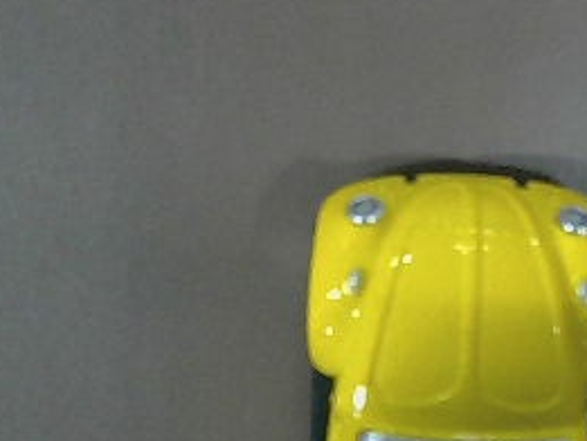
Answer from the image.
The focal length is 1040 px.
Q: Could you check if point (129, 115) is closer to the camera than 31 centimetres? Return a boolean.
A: true
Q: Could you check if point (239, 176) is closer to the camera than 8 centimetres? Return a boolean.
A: false
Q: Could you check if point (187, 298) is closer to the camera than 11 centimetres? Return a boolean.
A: false
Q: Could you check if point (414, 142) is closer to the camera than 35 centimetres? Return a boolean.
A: true
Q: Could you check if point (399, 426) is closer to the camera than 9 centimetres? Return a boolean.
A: false
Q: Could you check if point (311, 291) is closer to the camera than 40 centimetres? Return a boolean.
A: true
